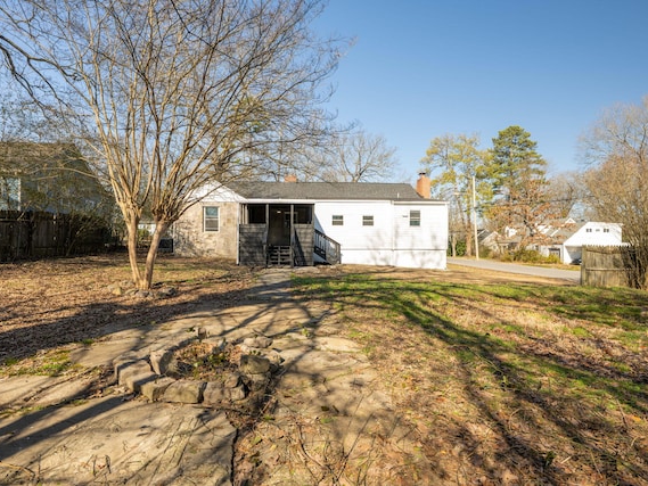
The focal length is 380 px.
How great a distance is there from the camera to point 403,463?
2.56m

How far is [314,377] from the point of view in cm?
395

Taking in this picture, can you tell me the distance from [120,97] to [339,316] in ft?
23.6

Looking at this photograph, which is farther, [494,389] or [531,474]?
[494,389]

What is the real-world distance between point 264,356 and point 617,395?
3.58 metres

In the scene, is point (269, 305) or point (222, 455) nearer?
point (222, 455)

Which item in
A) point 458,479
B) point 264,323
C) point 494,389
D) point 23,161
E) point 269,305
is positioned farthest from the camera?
point 23,161

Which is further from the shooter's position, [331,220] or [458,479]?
[331,220]

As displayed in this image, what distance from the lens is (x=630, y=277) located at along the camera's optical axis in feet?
41.9

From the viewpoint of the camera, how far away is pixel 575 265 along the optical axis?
32.2 meters

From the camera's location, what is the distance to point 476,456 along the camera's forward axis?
8.77 ft

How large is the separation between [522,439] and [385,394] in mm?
1145

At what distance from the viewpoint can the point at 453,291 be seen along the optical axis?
8.88 meters

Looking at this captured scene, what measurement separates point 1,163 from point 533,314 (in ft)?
54.0

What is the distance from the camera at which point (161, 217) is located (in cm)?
885

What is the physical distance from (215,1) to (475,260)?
34.4 meters

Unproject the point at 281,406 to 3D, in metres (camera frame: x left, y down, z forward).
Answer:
(0.37, 1.44, 3.32)

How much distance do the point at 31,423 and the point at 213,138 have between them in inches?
265

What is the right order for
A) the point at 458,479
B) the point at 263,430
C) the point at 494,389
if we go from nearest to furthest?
the point at 458,479 < the point at 263,430 < the point at 494,389

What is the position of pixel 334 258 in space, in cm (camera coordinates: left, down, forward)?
(-47, 78, 1842)

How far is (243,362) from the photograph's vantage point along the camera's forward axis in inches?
155

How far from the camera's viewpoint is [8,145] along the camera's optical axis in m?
12.1

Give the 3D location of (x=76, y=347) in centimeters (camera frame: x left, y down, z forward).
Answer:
(316, 134, 474)
